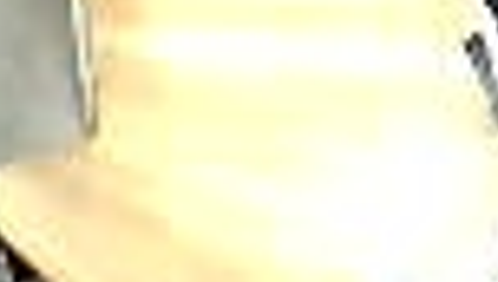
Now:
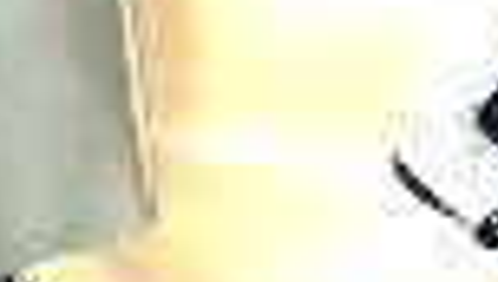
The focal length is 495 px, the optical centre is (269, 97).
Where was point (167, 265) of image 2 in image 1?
[110, 186]
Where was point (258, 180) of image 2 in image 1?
[204, 89]
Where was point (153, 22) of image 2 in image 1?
out of view
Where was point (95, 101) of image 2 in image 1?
[33, 5]
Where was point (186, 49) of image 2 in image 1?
out of view
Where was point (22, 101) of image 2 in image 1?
out of view
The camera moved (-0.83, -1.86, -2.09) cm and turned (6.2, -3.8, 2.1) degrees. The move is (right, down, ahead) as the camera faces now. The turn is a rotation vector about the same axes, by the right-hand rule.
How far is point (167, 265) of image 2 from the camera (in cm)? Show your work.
Match in image 1: (110, 186)
Lens distortion: too large to triangulate
Estimated depth ≈ 30.0 cm
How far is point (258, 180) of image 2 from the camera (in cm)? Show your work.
Match in image 1: (204, 89)
Lens distortion: small
Corrected for the turn = (204, 89) rotated by (-6.2, 3.8, -2.1) degrees = (238, 144)
Disparity in y = 144 − 180 = -36 px
Pixels from centre = 144 − 97 = 47 px
Depth = (focal length × move down − pixels from centre × move ahead) / disparity = (495 × (-1.86) − 47 × (-2.09)) / (-36) = (-920.7 − (-98.23)) / (-36) = -822.47 / (-36) = 22.8 cm
